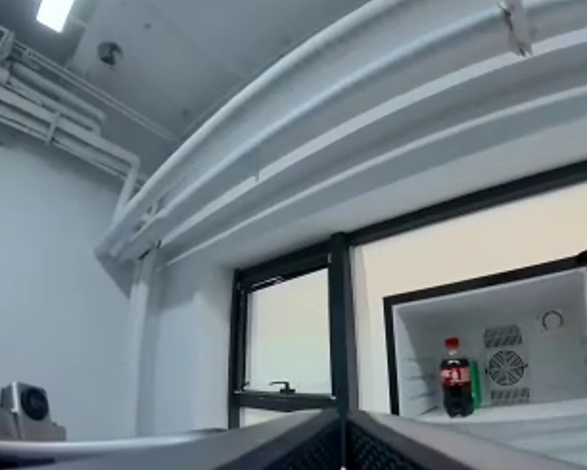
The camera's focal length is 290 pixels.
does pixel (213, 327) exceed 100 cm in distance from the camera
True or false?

true

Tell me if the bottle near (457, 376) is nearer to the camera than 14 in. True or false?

false

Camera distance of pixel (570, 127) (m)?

About 0.703 m from the camera.

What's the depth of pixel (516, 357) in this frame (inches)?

Pixel (516, 357) sits about 19.1 in away.

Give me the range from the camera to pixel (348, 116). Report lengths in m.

Pixel (348, 116) sits about 1.090 m away.

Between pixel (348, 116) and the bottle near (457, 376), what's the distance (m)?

Roughly 0.981 m in a straight line.

